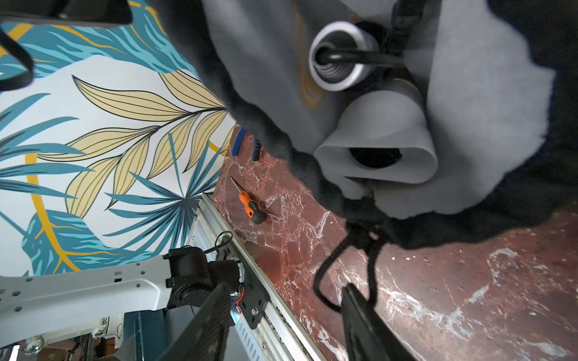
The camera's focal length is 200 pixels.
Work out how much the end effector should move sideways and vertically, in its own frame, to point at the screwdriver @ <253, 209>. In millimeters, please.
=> You'd move 63 mm to the left and 146 mm down.
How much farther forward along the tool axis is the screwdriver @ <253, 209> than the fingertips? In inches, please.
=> About 10.7 in along the axis.
